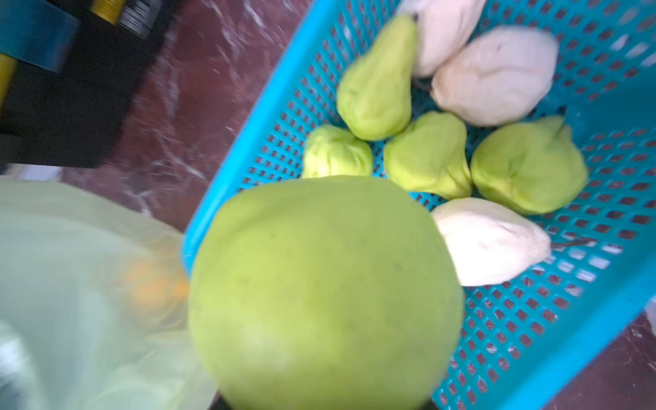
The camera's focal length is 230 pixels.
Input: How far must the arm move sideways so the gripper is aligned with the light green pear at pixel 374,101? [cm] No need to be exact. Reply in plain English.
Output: Seen from the wrist camera, the light green pear at pixel 374,101 is offset from the fingertips by 4 cm to the right.
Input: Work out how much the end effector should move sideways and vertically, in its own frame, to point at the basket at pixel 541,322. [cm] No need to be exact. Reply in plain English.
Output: The alignment correction needed for the basket at pixel 541,322 in the gripper's frame is 15 cm to the right and 5 cm down.
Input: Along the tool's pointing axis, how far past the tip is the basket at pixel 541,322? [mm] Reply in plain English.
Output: The approach-axis offset between the TCP and the basket at pixel 541,322 is 45 mm.
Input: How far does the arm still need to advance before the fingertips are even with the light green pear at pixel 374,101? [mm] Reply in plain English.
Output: Only counting the approach direction, the light green pear at pixel 374,101 is forward of the fingertip plane by 152 mm.
